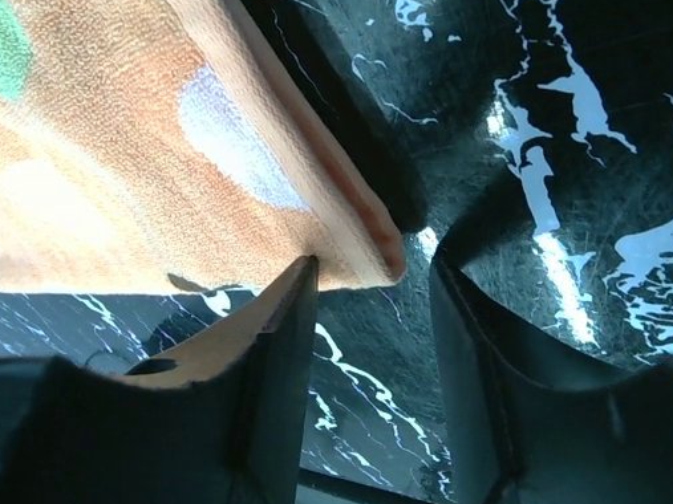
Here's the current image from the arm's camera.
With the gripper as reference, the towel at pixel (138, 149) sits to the left.
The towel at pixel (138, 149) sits 141 millimetres from the camera.
